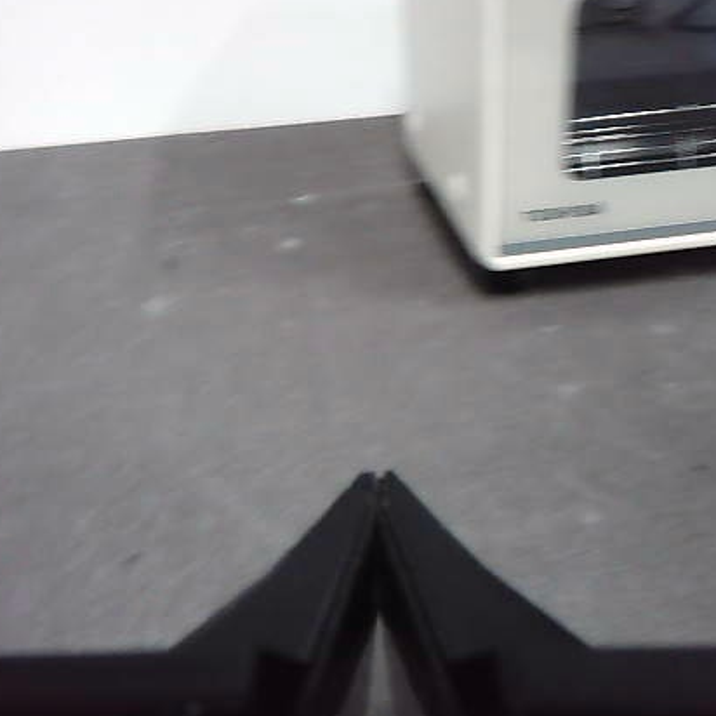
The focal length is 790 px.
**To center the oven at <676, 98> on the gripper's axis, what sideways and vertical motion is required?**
right by 14.0 centimetres, up by 4.7 centimetres

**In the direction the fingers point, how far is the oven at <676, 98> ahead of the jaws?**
about 28.4 centimetres

